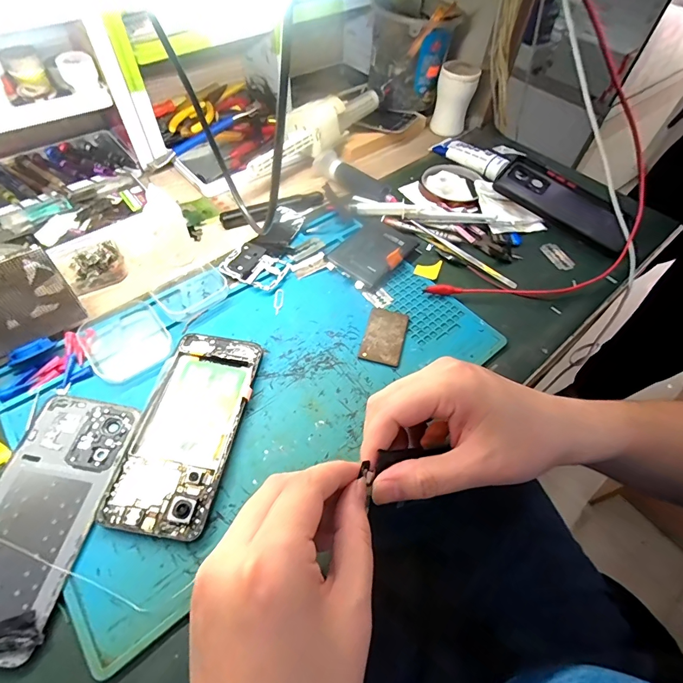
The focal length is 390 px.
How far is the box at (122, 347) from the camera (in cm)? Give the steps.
Opposite edges: (88, 361), (165, 325)
Actual size parallel to the image plane: about 7.4 cm
Size in the image = sqrt((165 - 88)^2 + (361 - 325)^2) = 85 px
Depth = focal length * actual size / size in the image = 390 * 7.4 / 85 = 34.0 cm
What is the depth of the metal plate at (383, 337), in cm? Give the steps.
Opposite edges: (390, 311), (376, 363)
Actual size parallel to the image plane: about 5.0 cm
Size in the image = sqrt((390 - 376)^2 + (363 - 311)^2) = 54 px
Depth = focal length * actual size / size in the image = 390 * 5.0 / 54 = 36.1 cm
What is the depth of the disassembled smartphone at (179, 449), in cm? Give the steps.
Opposite edges: (214, 336), (144, 535)
Actual size parallel to the image plane: about 16.4 cm
Size in the image = sqrt((214 - 144)^2 + (535 - 336)^2) = 211 px
Depth = focal length * actual size / size in the image = 390 * 16.4 / 211 = 30.3 cm
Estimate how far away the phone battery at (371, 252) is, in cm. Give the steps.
Opposite edges: (327, 257), (417, 243)
Actual size parallel to the image plane: about 9.8 cm
Size in the image = sqrt((417 - 327)^2 + (257 - 243)^2) = 91 px
Depth = focal length * actual size / size in the image = 390 * 9.8 / 91 = 42.0 cm
